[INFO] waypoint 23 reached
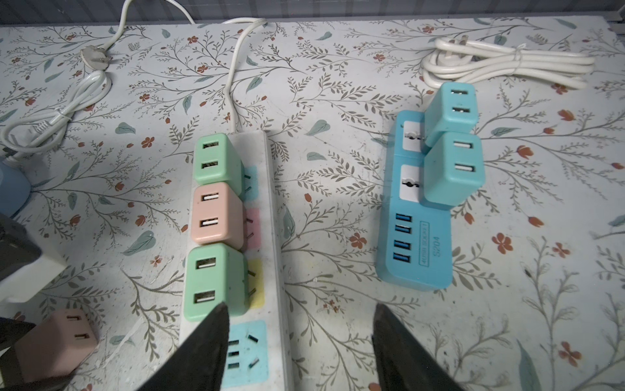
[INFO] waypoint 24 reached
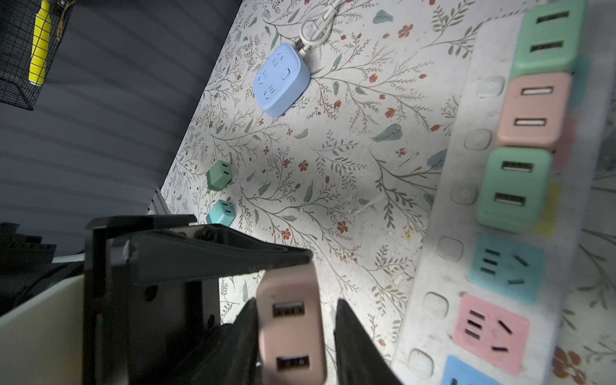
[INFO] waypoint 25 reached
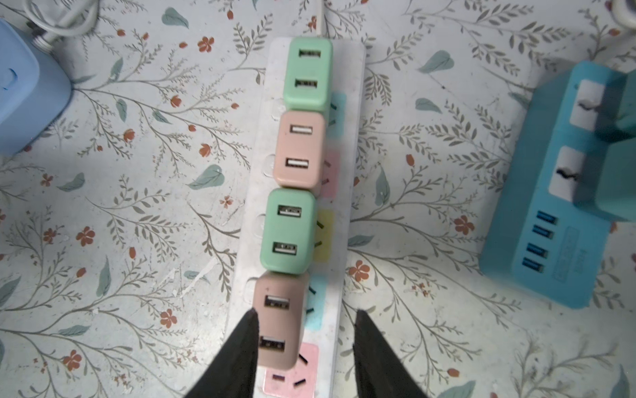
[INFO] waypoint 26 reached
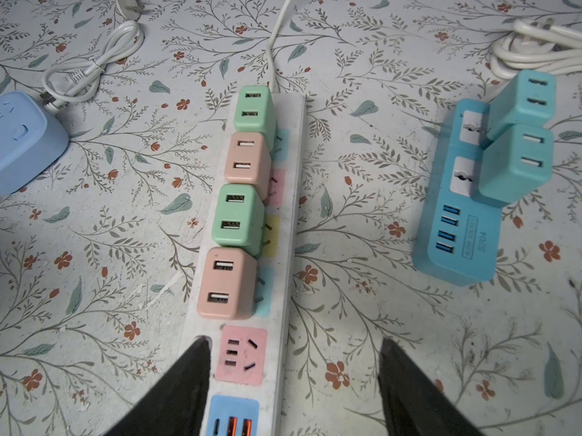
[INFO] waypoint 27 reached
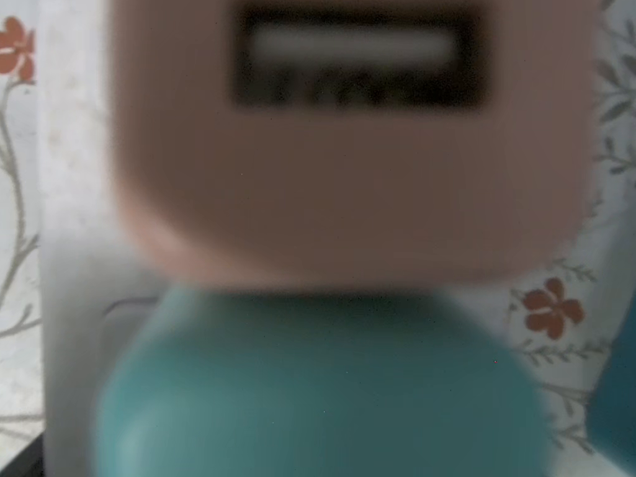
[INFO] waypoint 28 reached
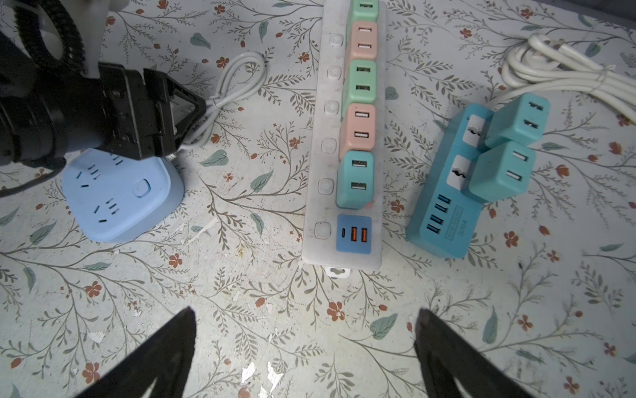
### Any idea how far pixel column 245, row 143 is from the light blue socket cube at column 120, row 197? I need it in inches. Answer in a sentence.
The vector from pixel column 245, row 143 to the light blue socket cube at column 120, row 197 has a length of 5.4 inches.

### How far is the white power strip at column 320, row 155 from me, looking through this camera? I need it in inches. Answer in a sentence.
Seen from the camera, the white power strip at column 320, row 155 lies at a depth of 9.3 inches.

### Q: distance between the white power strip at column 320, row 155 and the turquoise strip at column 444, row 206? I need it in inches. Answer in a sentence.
The real-world distance between the white power strip at column 320, row 155 and the turquoise strip at column 444, row 206 is approximately 5.3 inches.

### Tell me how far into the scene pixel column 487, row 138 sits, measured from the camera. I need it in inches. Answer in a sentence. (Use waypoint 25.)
Pixel column 487, row 138 sits 7.8 inches from the camera.

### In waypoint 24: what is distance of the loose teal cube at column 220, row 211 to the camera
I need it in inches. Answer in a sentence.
The z-distance from the camera to the loose teal cube at column 220, row 211 is 15.2 inches.

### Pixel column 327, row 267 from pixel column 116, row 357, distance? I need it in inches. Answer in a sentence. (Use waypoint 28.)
Going straight from pixel column 327, row 267 to pixel column 116, row 357 covers 9.0 inches.

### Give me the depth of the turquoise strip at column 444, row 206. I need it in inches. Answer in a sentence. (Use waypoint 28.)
Looking through the camera, the turquoise strip at column 444, row 206 is about 8.8 inches away.

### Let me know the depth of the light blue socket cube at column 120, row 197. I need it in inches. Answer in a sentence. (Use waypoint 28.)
Seen from the camera, the light blue socket cube at column 120, row 197 lies at a depth of 8.9 inches.

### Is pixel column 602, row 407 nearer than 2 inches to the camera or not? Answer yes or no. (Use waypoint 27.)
no

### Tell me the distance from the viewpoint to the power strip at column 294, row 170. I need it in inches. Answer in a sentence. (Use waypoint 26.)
The camera sees the power strip at column 294, row 170 at a depth of 8.7 inches.

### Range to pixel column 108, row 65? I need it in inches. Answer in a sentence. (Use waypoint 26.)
Seen from the camera, pixel column 108, row 65 lies at a depth of 13.1 inches.

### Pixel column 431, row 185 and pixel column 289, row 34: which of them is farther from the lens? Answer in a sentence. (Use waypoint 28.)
Measured from the camera, the farther of pixel column 431, row 185 and pixel column 289, row 34 is pixel column 289, row 34.

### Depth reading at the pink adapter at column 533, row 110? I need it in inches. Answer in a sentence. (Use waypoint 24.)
The depth at the pink adapter at column 533, row 110 is 4.8 inches.

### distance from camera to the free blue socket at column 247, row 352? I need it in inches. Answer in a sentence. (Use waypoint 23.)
The range from the camera to the free blue socket at column 247, row 352 is 6.0 inches.

